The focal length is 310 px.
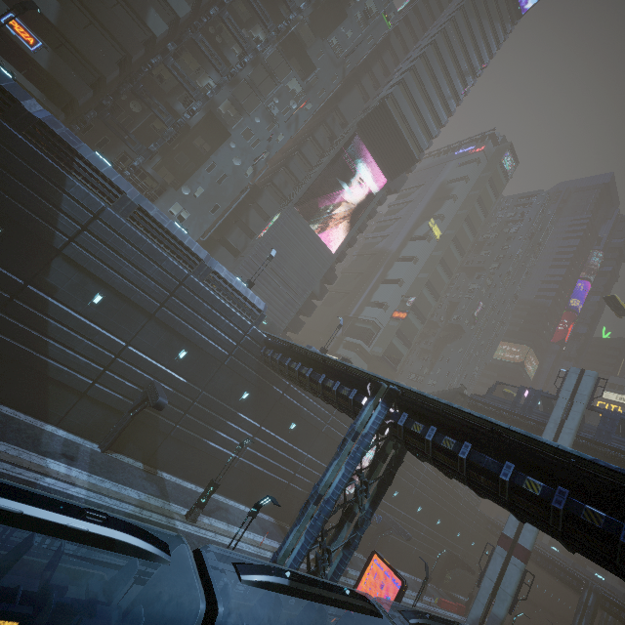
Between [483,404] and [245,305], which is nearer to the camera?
[245,305]

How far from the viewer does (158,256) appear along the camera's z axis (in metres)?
20.2

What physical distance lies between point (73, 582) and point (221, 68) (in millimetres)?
39045

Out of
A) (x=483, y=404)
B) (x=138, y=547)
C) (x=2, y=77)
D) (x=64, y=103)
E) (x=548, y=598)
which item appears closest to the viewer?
(x=138, y=547)

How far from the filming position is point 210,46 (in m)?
30.3

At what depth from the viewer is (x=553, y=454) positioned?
947 centimetres

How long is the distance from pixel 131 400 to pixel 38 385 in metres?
4.88

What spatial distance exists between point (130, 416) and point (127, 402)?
38.3 inches

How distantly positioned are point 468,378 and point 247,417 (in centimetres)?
5837

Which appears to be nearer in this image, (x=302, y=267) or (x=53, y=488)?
(x=53, y=488)

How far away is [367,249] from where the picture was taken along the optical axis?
257 feet

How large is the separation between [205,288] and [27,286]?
9.41 m

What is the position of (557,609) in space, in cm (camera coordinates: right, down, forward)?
(5812, 7065, 7425)

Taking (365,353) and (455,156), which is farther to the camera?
(455,156)

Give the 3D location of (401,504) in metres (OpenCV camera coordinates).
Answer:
(10.70, 22.97, 37.41)

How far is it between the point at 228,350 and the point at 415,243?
5342 centimetres

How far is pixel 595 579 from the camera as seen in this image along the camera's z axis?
4822 cm

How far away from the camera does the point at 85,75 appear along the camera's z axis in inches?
981

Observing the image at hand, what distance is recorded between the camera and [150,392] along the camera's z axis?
19.5 m

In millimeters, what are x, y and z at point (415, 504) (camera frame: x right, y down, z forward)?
(12837, 23910, 38938)

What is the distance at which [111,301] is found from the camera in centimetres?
1930

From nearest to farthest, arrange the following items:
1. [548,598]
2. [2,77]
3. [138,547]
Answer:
[138,547], [2,77], [548,598]

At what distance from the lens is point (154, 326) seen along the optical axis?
2075 cm
